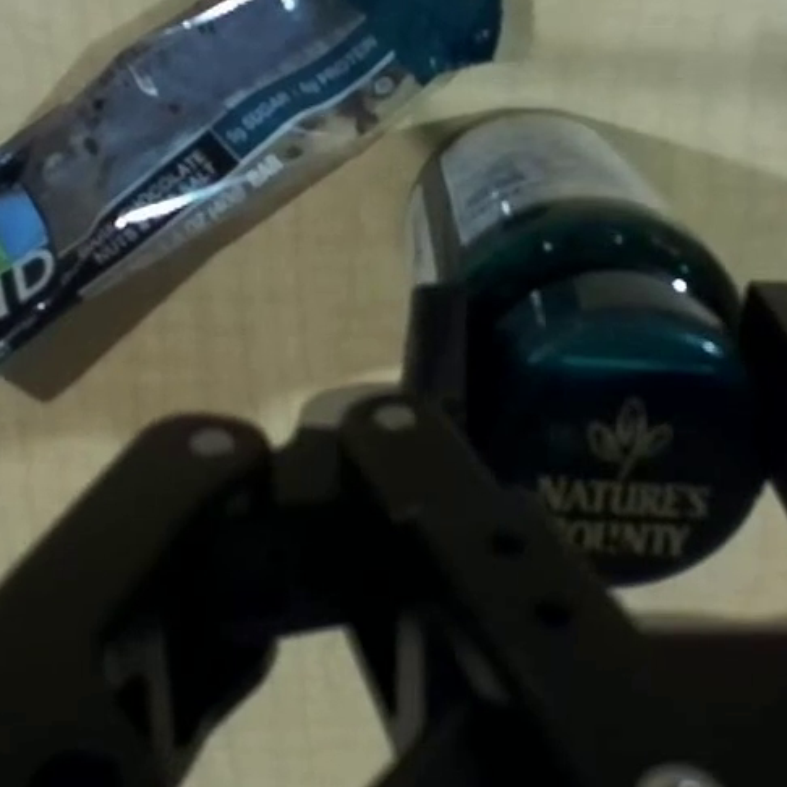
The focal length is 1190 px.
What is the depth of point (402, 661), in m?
0.112
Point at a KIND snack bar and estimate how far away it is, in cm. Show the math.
Position in the image: (130, 164)
Opposite edges: (69, 101), (175, 254)
Size in the image = sqrt((175 - 69)**2 + (254 - 101)**2) = 186 px
True size ~ 3.6 cm
Depth = focal length * true size / size in the image = 1190 * 3.6 / 186 = 23.0 cm
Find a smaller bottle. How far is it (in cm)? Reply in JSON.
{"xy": [622, 426], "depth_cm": 15.0}
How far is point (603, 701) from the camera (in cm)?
7.8
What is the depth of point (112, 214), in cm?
22.2
